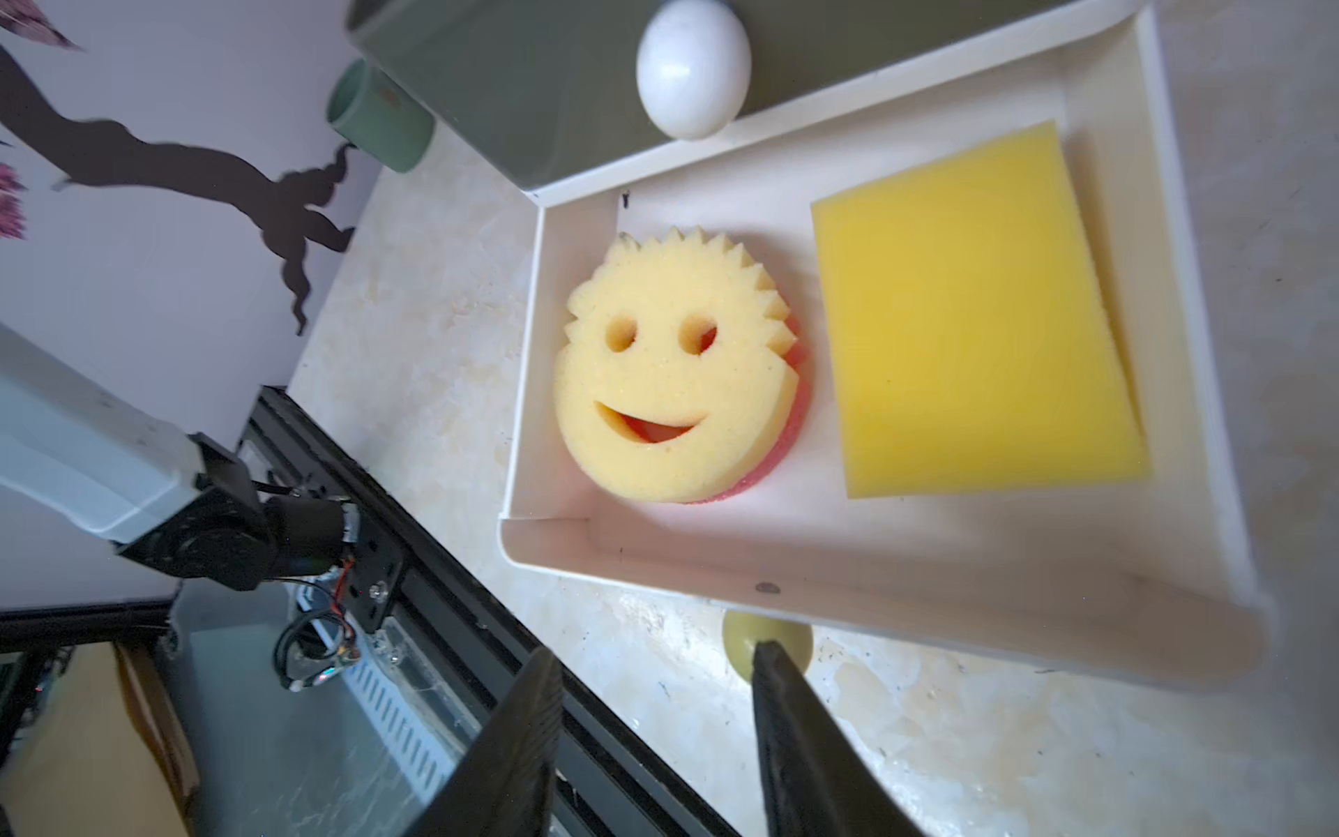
For my depth test, please say which of the sponge located at (983, 390) and the smiley-faced scrubber is the farther object. -> Probably the smiley-faced scrubber.
length the sponge located at (983, 390) please
Report lengths in cm. -> It's about 9.7cm long.
Distance of the green cup from the lens, in cm? -> Roughly 50.5cm from the viewpoint.
